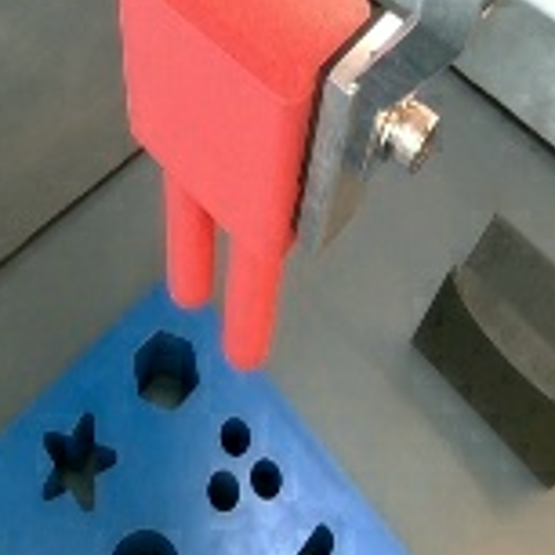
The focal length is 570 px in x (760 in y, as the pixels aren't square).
The distance from the camera to the blue board at 114,520 is 317mm.
Between the spot at pixel 357,549 and the spot at pixel 509,92, the one that comes first in depth is the spot at pixel 357,549.
The depth of the spot at pixel 447,74 is 609mm.
The spot at pixel 389,386 lies at roughly 443mm from the camera.
The spot at pixel 382,117 is at a depth of 115mm.
From the look of it, the spot at pixel 295,41 is 122mm from the camera.
